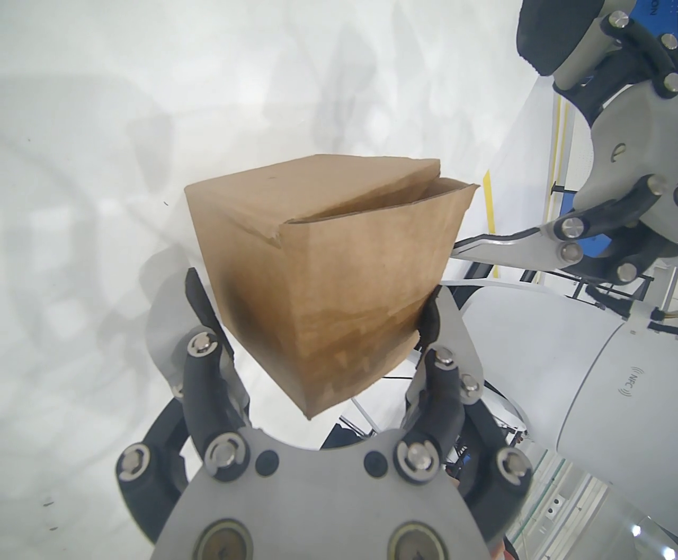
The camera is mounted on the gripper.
distance from camera to the small brown carton at pixel (328, 276)?
(a) 0.8 inches (b) 5.2 inches (c) 1.5 inches (d) 2.8 inches
Answer: (d) 2.8 inches
Depth order question: does the spot at (538, 255) come after the spot at (586, 161) going away from the camera?
(a) Yes (b) No
Answer: (b) No
Along the viewing direction, how far away is the spot at (484, 195)?
(a) 51.0 inches (b) 102.3 inches (c) 72.2 inches
Answer: (c) 72.2 inches
distance from the small brown carton at pixel (328, 276) to the spot at (212, 246)?
(a) 2.3 inches (b) 0.5 inches (c) 4.8 inches (d) 1.1 inches
Answer: (a) 2.3 inches
depth of the spot at (474, 309)
(a) 35.9 inches (b) 17.1 inches
Answer: (b) 17.1 inches
Depth estimate for the spot at (195, 206), please.
(a) 1.9 inches (b) 0.9 inches (c) 8.8 inches (d) 4.1 inches
Answer: (d) 4.1 inches
Which of these is closer to the viewer: the spot at (363, 27) or the spot at (212, 246)?
(a) the spot at (363, 27) (b) the spot at (212, 246)
Answer: (b) the spot at (212, 246)
